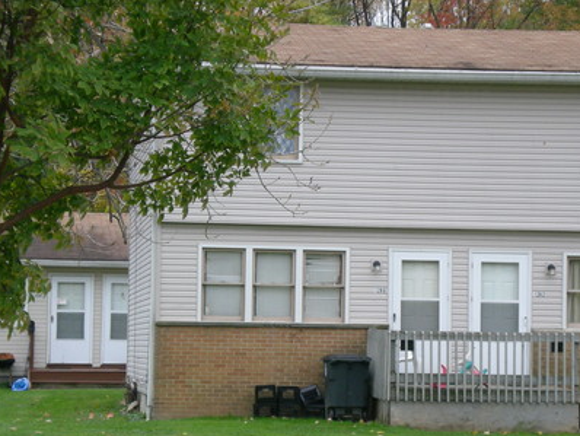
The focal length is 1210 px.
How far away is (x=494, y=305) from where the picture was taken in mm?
20747

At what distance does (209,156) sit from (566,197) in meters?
14.0

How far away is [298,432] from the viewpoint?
17.5m

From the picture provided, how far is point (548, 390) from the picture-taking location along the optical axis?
1881cm

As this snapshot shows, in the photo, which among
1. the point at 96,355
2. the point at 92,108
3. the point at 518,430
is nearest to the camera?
the point at 92,108

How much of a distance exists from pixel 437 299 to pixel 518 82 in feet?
13.0

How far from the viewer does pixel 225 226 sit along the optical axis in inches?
800

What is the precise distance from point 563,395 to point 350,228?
177 inches

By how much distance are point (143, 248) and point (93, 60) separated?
15072 millimetres

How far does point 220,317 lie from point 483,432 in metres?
4.82

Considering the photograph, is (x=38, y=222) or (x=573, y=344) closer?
(x=38, y=222)

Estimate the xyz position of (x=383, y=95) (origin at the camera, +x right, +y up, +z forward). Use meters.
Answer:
(1.61, 2.09, 20.81)

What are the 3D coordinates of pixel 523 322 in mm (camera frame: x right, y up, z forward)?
(4010, -1799, 20704)

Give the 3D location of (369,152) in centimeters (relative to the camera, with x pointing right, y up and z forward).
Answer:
(135, 111, 2066)

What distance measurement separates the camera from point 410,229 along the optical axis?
20.7 metres

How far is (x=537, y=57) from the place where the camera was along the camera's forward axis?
71.5 ft

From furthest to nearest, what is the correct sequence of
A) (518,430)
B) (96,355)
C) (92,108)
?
(96,355) → (518,430) → (92,108)

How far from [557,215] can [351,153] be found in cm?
370

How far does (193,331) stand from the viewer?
20.2 metres

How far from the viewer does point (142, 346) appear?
21.8m

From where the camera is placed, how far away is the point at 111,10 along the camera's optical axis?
786 centimetres

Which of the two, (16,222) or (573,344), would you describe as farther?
(573,344)

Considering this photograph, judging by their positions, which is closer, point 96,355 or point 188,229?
point 188,229
